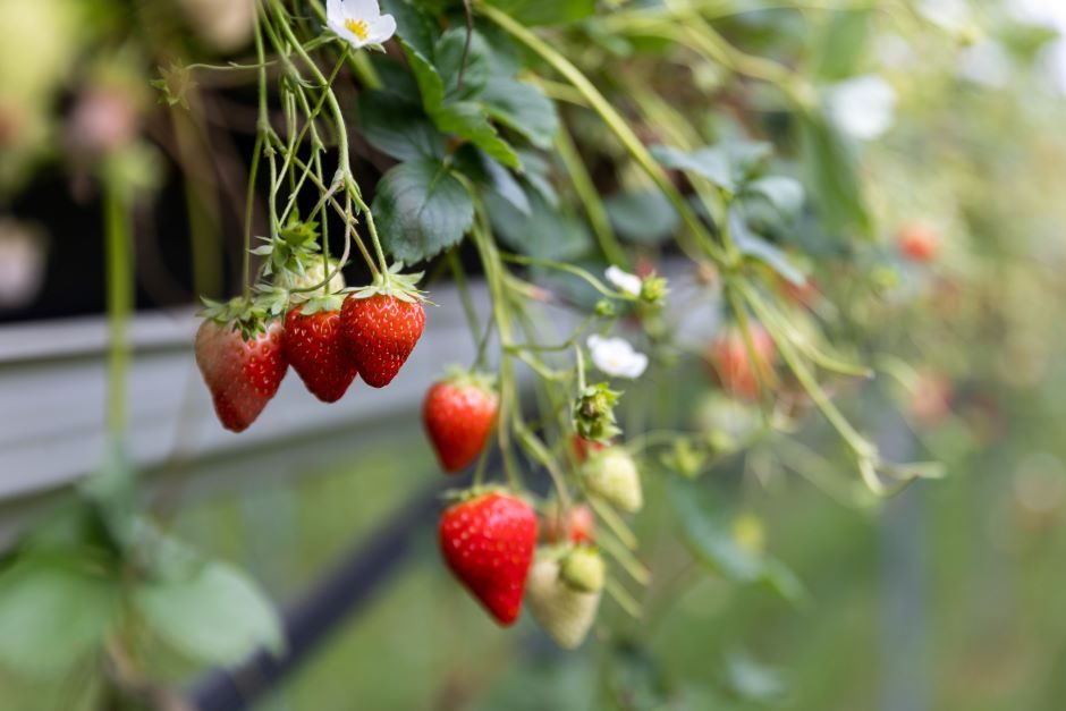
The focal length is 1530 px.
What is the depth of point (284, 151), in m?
0.34
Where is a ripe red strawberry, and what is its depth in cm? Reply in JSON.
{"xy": [491, 549], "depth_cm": 43.3}
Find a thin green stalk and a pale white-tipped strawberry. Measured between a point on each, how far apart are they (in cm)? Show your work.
Thin green stalk: pixel (505, 336), depth: about 43.7 cm
Pale white-tipped strawberry: pixel (560, 601), depth: about 45.6 cm
Difference across the image: about 8.0 cm
Depth difference = 45.6 - 43.7 = 1.9 cm
Total distance = sqrt(difference across the image^2 + depth difference^2) = sqrt(8.0^2 + 1.9^2) = 8.2 cm
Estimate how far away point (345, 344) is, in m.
0.35
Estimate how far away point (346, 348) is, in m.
0.35
